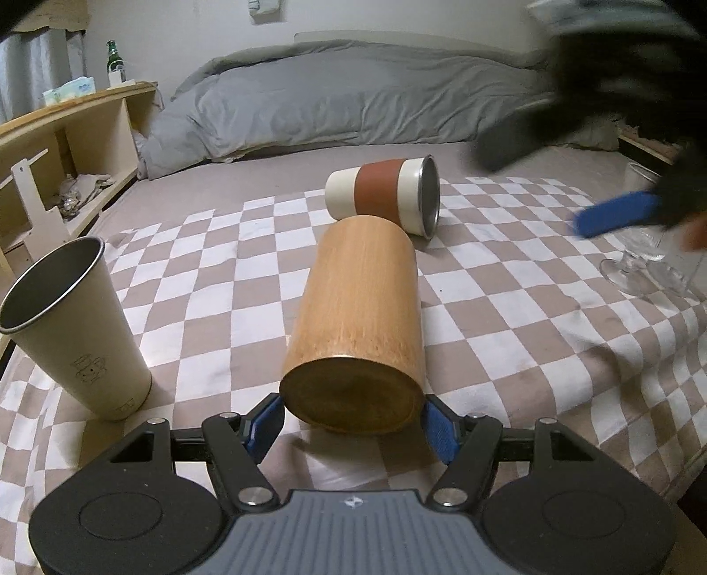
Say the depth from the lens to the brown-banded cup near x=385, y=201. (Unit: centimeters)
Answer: 28.5
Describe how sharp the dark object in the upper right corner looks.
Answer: It looks heavily blurred.
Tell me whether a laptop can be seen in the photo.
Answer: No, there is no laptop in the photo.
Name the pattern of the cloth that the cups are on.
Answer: Brown and white checks
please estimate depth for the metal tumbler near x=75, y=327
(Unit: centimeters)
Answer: 12.2
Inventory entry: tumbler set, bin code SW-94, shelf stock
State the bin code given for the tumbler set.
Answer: The bin code for the tumbler set is SW-94.
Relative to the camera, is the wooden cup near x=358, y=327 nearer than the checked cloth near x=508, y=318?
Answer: Yes
